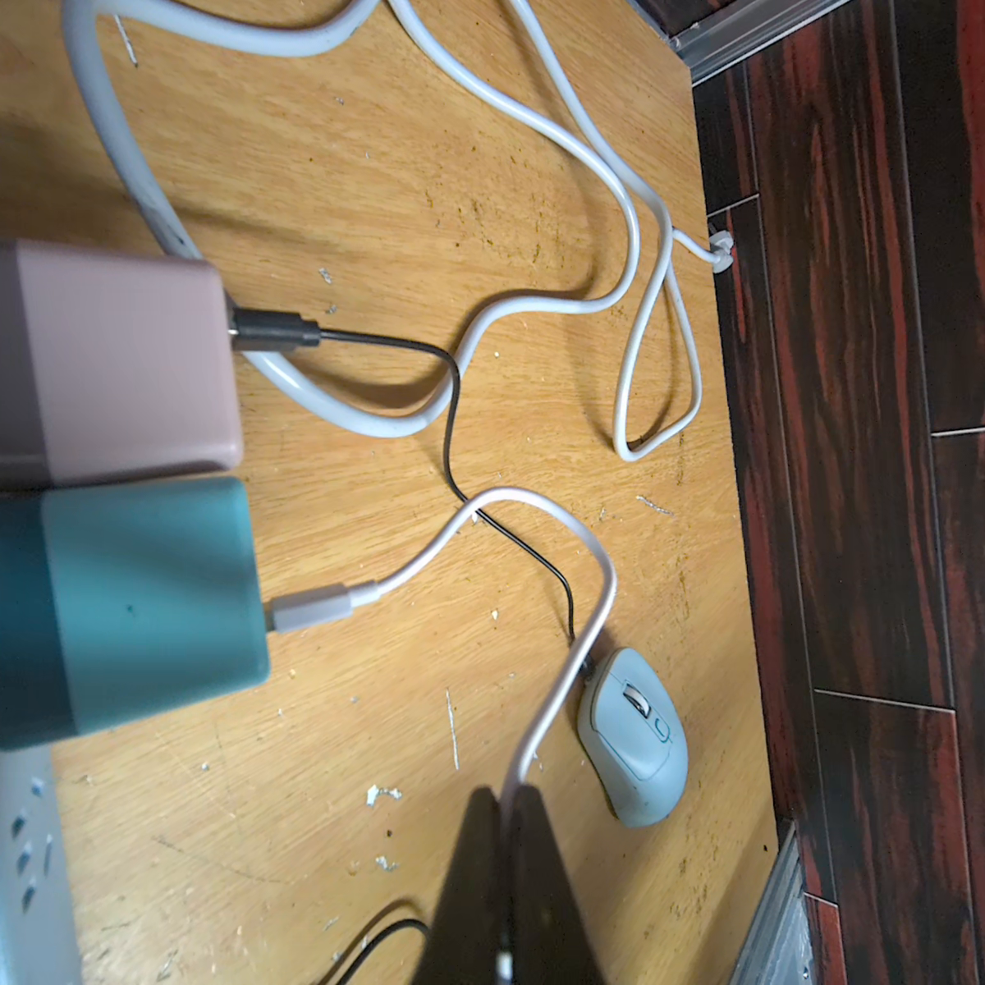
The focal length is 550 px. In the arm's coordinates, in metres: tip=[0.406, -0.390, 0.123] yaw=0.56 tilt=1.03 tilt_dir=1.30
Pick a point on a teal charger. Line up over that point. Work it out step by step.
Teal charger: at (114, 606)
Going straight down, the gripper lands at: (214, 720)
Offset right in the image ≈ -0.044 m
Offset up in the image ≈ 0.033 m
Image right, in the arm's axes = (cos(yaw), sin(yaw)) = (cos(0.56), sin(0.56)) = (0.847, 0.531)
Image up, in the arm's axes = (-sin(yaw), cos(yaw)) = (-0.531, 0.847)
Move = offset right * image right + offset up * image up = -0.044 * (0.847, 0.531) + 0.033 * (-0.531, 0.847) = (-0.055, 0.005) m
New position = tip + move = (0.406, -0.390) + (-0.055, 0.005) = (0.351, -0.385) m
Distance to move = sqrt((-0.055)^2 + 0.005^2) = 0.055 m
Already lined up (within 0.02 m)? 0.055 >= 0.02, so no
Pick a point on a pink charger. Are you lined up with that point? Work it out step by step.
Pink charger: at (88, 368)
Going straight down, the gripper lands at: (214, 720)
Offset right in the image ≈ -0.052 m
Offset up in the image ≈ 0.072 m
Image right, in the arm's axes = (cos(yaw), sin(yaw)) = (cos(0.56), sin(0.56)) = (0.847, 0.531)
Image up, in the arm's axes = (-sin(yaw), cos(yaw)) = (-0.531, 0.847)
Move = offset right * image right + offset up * image up = -0.052 * (0.847, 0.531) + 0.072 * (-0.531, 0.847) = (-0.082, 0.033) m
New position = tip + move = (0.406, -0.390) + (-0.082, 0.033) = (0.324, -0.357) m
Distance to move = sqrt((-0.082)^2 + 0.033^2) = 0.088 m
Lined up (within 0.02 m)? 0.088 >= 0.02, so no
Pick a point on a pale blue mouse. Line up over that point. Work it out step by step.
Pale blue mouse: at (635, 737)
Going straight down, the gripper lands at: (214, 720)
Offset right in the image ≈ 0.205 m
Offset up in the image ≈ -0.038 m
Image right, in the arm's axes = (cos(yaw), sin(yaw)) = (cos(0.56), sin(0.56)) = (0.847, 0.531)
Image up, in the arm's axes = (-sin(yaw), cos(yaw)) = (-0.531, 0.847)
Move = offset right * image right + offset up * image up = 0.205 * (0.847, 0.531) + (-0.038) * (-0.531, 0.847) = (0.194, 0.077) m
New position = tip + move = (0.406, -0.390) + (0.194, 0.077) = (0.600, -0.313) m
Distance to move = sqrt(0.194^2 + 0.077^2) = 0.209 m
Already lined up (within 0.02 m)? 0.209 >= 0.02, so no
